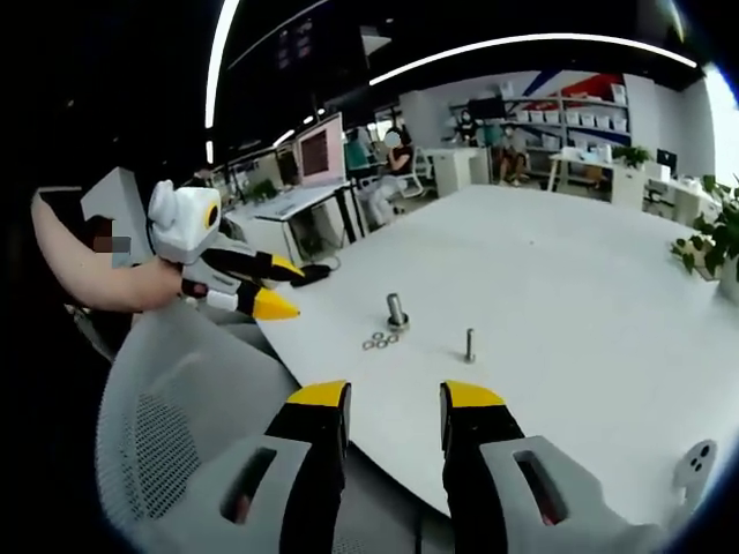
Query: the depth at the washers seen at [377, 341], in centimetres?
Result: 38.9 centimetres
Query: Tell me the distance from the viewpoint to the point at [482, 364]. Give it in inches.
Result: 11.9 inches
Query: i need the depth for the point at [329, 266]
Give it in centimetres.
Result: 67.2 centimetres
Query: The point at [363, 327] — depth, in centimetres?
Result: 42.5 centimetres
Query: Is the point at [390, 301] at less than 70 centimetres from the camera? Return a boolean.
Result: true
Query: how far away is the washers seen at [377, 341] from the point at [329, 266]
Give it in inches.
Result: 13.6 inches
